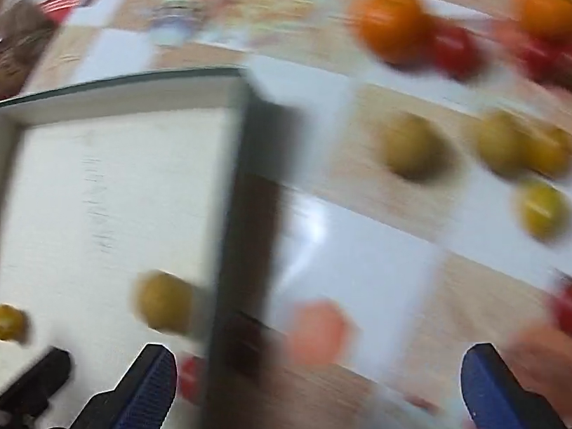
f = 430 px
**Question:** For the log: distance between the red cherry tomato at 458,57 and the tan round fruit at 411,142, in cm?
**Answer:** 5.2 cm

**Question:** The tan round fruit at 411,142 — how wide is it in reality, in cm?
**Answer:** 2.6 cm

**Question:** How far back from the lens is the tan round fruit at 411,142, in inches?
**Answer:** 6.7 in

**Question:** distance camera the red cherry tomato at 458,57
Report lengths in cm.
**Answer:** 17.9 cm

